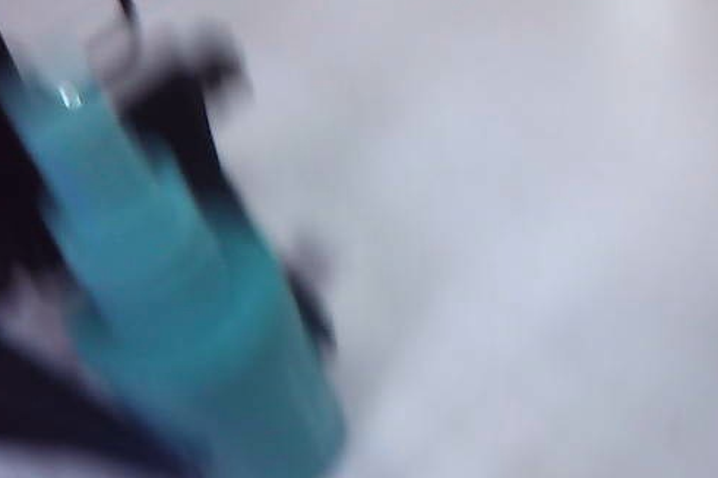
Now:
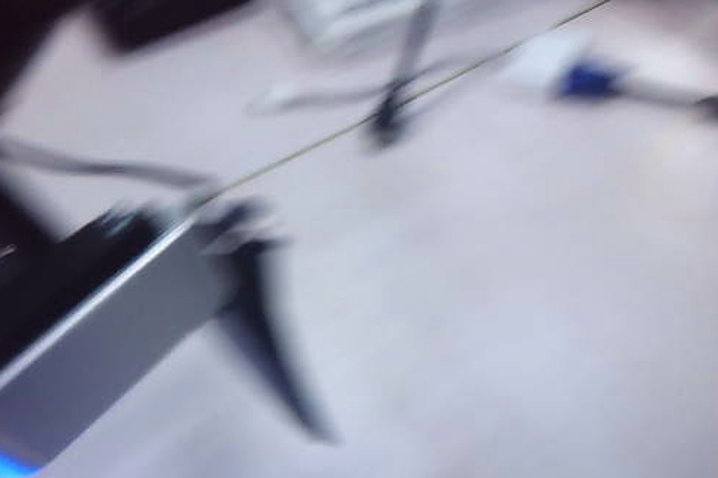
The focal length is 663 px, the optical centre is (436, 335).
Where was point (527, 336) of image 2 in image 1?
[456, 147]
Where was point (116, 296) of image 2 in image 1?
moved
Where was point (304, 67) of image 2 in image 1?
out of view
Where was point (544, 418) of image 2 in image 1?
[488, 243]
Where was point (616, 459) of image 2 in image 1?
[595, 279]
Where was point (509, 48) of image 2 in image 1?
out of view
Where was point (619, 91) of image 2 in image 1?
out of view
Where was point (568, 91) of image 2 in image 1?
out of view
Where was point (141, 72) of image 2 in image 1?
out of view
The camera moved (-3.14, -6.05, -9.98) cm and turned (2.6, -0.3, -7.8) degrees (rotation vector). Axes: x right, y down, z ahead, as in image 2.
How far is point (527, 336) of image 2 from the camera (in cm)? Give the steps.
In image 1: (456, 147)
Lens distortion: small
Corrected for the turn = (456, 147) rotated by (-2.6, 0.3, 7.8) degrees = (482, 184)
Disparity in y = 184 - 336 = -152 px
Pixels from centre = 184 - 335 = -151 px
Depth = (focal length * move down - pixels from centre * move ahead) / disparity = (663 * (-6.05) - (-151) * (-9.98)) / (-152) = (-4011.15 - 1506.98) / (-152) = -5518.13 / (-152) = 36.3 cm
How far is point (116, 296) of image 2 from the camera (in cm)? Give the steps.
In image 1: it moved, so can't triangulate
Estimated depth: about 14.8 cm
